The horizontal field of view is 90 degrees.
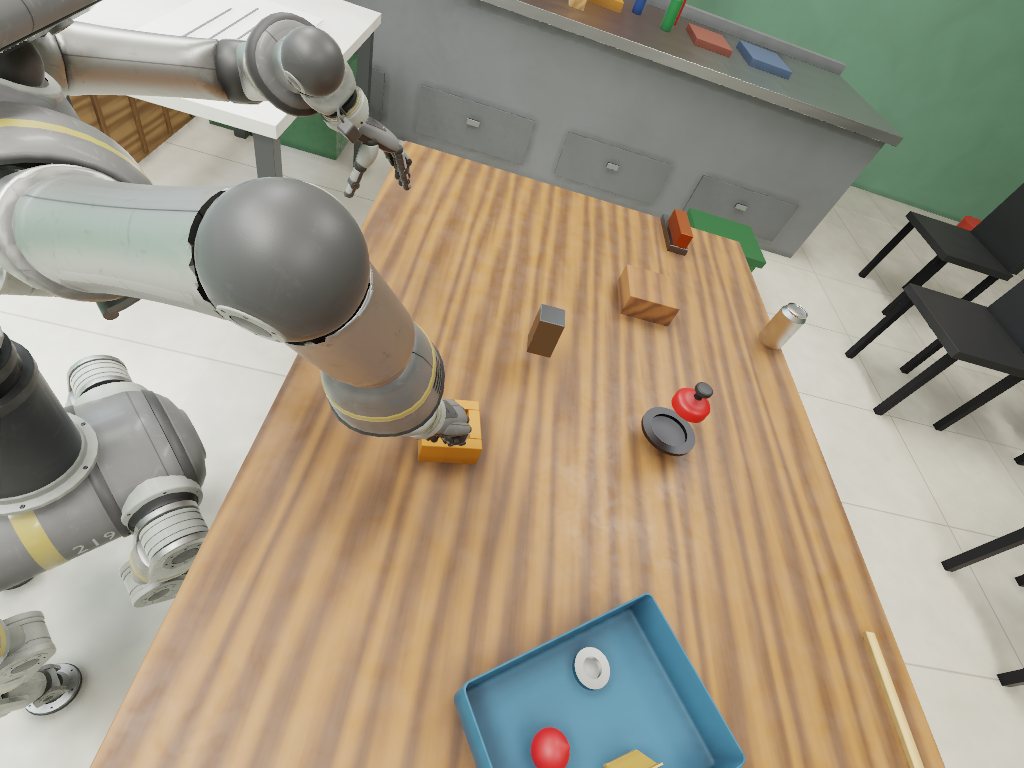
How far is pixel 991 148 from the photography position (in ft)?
14.378

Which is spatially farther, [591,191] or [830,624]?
[591,191]

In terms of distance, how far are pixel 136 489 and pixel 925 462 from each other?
303.1 centimetres

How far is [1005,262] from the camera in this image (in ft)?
9.815

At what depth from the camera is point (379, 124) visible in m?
0.733

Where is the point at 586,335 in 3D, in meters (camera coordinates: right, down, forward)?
(0.172, -0.112, 1.174)

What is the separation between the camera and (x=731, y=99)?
272.5 cm

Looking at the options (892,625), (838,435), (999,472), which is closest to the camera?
(892,625)

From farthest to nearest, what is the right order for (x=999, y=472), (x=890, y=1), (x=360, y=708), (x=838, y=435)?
(x=890, y=1) → (x=999, y=472) → (x=838, y=435) → (x=360, y=708)

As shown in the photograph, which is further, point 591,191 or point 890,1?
point 890,1

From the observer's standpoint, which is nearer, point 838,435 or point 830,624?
point 830,624

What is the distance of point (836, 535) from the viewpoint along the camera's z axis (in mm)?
992

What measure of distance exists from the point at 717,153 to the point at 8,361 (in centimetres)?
320.3

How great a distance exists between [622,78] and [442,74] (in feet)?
3.154

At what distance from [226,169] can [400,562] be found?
7.909 ft

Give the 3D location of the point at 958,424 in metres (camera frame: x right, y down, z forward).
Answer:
(2.359, 0.214, 2.689)

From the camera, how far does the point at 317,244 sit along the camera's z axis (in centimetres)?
27.1

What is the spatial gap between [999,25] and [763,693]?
5.382 meters

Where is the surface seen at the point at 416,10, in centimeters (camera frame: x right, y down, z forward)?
(-47.6, -186.1, 253.5)

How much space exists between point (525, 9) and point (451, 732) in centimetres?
287.4

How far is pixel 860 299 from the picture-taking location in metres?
3.304

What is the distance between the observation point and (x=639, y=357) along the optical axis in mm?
1175

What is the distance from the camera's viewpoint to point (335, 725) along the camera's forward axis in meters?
0.600
